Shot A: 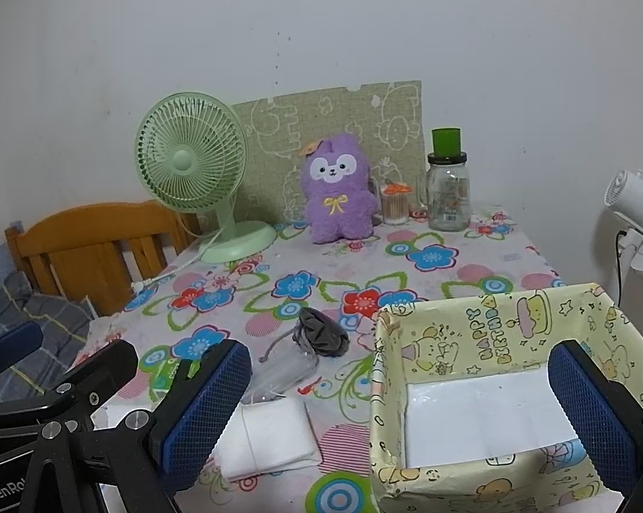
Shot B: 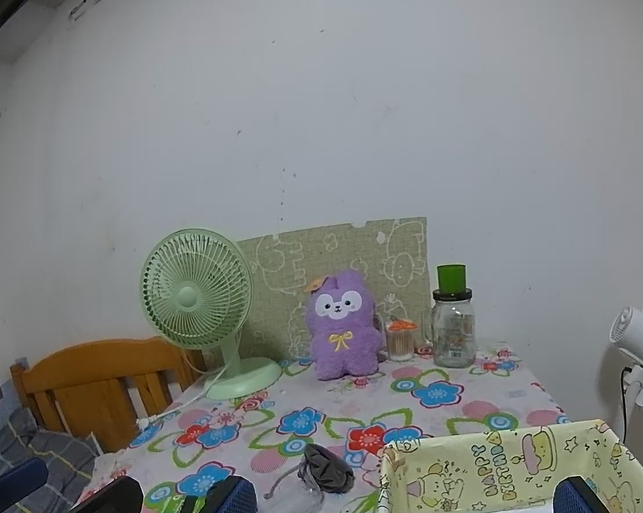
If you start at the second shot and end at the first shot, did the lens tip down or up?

Down.

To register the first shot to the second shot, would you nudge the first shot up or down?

Down.

